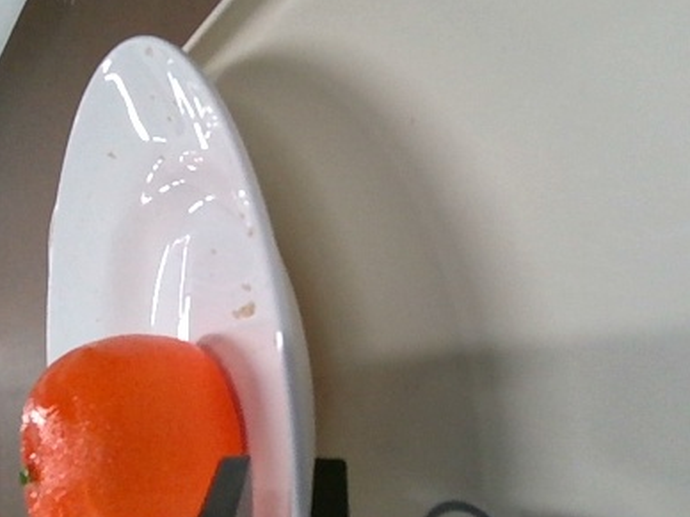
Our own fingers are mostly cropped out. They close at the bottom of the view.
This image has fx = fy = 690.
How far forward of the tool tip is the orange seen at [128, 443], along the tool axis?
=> 0.021 m
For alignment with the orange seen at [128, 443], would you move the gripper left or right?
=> left
